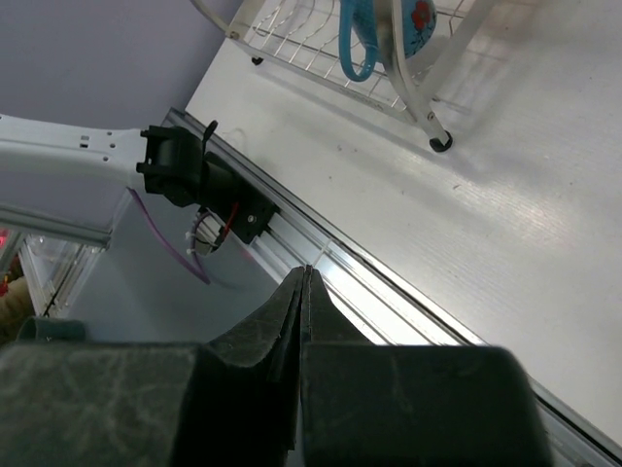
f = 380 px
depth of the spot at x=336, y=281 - 0.45m
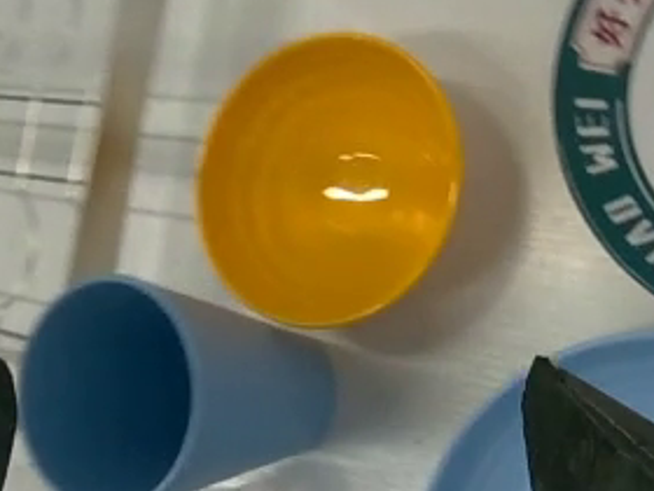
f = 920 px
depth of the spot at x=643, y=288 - 0.37m
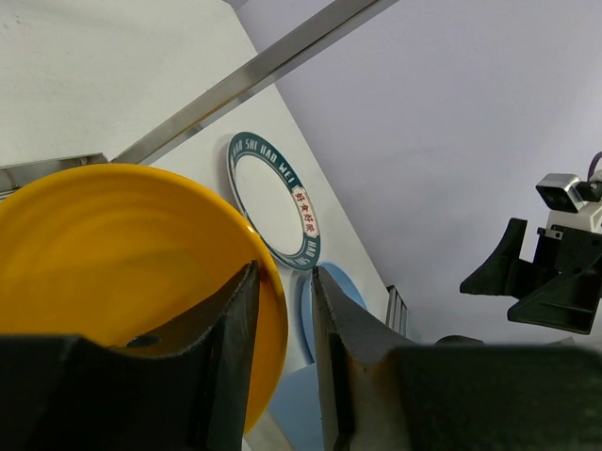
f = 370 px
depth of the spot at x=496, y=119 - 0.72m
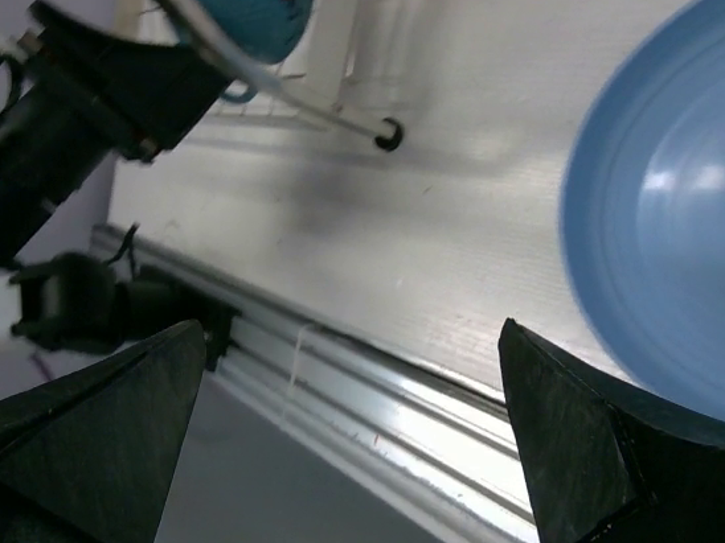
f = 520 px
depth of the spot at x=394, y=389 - 0.36m
